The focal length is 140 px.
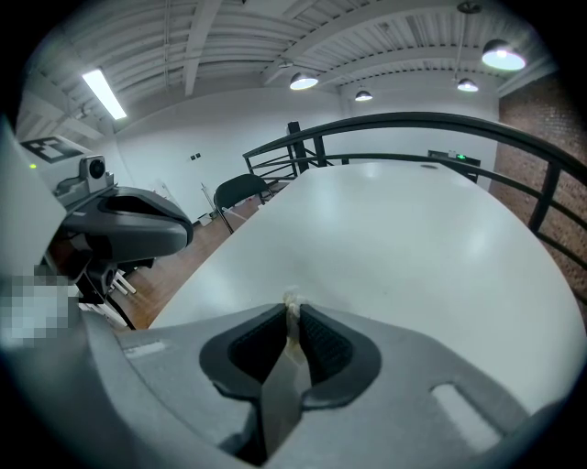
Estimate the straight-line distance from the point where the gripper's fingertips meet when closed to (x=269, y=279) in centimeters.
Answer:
5.8

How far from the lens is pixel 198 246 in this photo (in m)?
2.052

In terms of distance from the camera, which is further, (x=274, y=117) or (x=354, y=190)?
(x=274, y=117)

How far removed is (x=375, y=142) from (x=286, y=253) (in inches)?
219.54

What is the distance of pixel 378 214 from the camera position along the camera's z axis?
210 mm

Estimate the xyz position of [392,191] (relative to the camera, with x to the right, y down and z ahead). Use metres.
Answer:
(0.219, -0.092, 0.264)

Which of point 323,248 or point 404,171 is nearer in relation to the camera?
point 323,248

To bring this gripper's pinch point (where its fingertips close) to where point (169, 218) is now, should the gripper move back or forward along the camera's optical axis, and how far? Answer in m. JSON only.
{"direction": "back", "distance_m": 0.018}

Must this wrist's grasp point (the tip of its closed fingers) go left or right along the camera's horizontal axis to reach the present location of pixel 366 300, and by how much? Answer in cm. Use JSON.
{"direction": "right", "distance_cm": 7.4}

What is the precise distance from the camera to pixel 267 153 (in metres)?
3.055

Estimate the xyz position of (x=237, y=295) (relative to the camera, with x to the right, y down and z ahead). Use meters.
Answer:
(-0.067, 0.074, 0.150)

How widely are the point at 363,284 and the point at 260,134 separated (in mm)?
3696

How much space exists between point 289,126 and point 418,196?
2.559 m

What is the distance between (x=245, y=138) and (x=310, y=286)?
351.8 cm

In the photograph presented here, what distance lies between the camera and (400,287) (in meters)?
0.109

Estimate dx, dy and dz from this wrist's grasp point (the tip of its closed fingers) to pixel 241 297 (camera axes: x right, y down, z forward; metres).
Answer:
(-0.053, 0.021, 0.040)

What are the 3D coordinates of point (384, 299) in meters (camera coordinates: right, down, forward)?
(0.083, 0.061, 0.107)

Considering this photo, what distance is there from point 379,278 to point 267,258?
141 millimetres

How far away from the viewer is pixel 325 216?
0.244 meters

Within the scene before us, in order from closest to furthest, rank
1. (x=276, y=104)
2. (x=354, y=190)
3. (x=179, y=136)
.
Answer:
1. (x=354, y=190)
2. (x=179, y=136)
3. (x=276, y=104)

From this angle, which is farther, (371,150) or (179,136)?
(371,150)

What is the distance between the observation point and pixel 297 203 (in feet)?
1.042

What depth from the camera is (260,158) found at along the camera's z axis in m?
3.014

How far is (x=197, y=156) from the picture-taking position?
2247 mm

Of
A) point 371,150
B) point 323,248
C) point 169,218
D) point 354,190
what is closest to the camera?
point 169,218

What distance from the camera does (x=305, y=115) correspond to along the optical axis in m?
3.215

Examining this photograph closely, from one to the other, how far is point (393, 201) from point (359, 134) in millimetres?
5528
